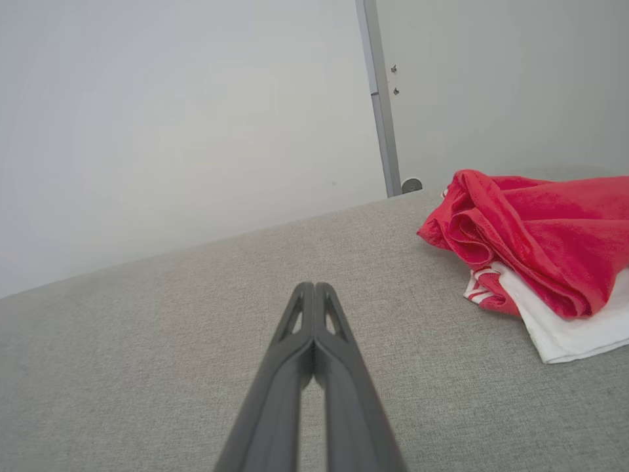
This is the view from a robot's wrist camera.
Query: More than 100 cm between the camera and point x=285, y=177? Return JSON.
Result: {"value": false}
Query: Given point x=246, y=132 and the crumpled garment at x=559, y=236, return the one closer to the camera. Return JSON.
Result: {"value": "crumpled garment at x=559, y=236"}
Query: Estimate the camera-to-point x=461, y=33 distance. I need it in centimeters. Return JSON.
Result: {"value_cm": 54.2}
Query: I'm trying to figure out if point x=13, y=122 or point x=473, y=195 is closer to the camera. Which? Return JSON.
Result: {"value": "point x=473, y=195"}
